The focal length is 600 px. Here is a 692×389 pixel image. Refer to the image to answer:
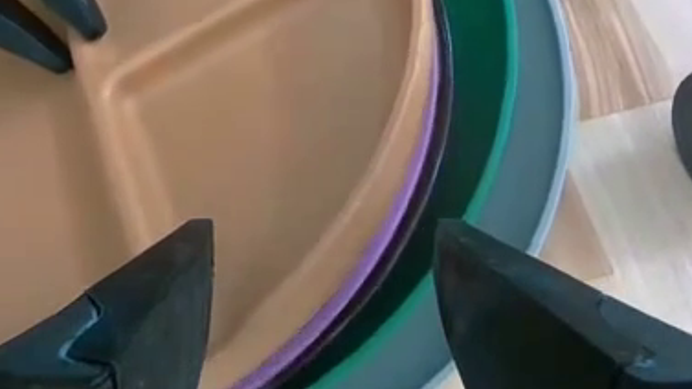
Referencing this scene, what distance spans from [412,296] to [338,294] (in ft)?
0.076

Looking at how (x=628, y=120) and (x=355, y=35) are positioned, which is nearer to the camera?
(x=355, y=35)

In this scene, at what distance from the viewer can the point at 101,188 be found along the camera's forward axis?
0.507 feet

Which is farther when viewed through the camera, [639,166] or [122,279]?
[639,166]

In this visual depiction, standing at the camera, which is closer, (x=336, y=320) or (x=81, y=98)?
(x=336, y=320)

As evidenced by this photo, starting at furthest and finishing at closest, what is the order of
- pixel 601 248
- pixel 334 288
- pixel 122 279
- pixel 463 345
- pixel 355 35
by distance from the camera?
pixel 601 248, pixel 355 35, pixel 334 288, pixel 463 345, pixel 122 279

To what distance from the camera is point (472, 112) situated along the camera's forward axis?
16.2cm

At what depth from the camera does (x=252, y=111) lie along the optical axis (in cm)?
15.4

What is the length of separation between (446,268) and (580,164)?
10.9 centimetres

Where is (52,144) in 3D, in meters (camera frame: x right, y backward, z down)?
(-0.085, -0.164, -0.014)

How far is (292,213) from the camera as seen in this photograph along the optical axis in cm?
14.1

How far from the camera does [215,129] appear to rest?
0.155 meters

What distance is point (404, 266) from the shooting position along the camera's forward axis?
0.490 feet

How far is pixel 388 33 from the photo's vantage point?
0.149 meters

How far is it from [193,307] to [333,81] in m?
0.081

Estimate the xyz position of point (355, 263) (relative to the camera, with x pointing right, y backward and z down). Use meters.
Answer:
(0.002, -0.130, 0.015)

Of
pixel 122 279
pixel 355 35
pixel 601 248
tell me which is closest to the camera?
pixel 122 279

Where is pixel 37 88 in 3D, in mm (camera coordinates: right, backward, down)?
(-94, -171, -32)

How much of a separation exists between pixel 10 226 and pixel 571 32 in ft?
0.620

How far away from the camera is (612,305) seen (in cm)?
7.7

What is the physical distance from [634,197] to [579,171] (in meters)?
0.017

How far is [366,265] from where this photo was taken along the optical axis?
0.134 m

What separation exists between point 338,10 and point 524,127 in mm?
62
